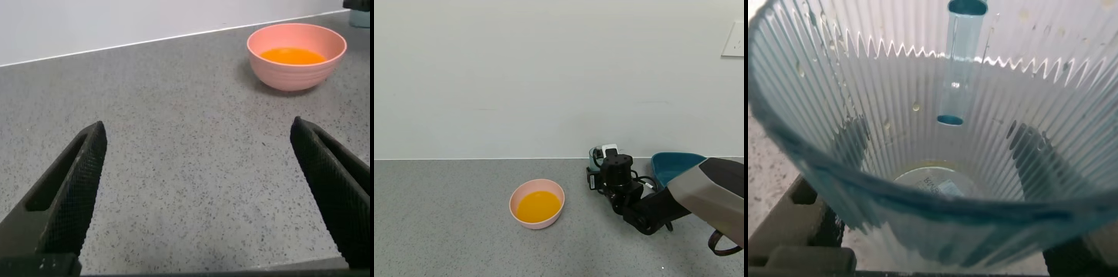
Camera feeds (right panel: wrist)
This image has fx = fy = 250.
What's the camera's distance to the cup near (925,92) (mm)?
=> Its depth is about 154 millimetres.
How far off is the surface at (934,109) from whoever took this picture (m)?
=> 0.162 metres from the camera.
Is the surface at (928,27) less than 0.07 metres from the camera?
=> no
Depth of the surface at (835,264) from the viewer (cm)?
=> Estimated at 5.9 centimetres.
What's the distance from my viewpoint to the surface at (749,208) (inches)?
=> Roughly 6.5 inches from the viewpoint.
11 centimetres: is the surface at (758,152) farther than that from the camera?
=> yes
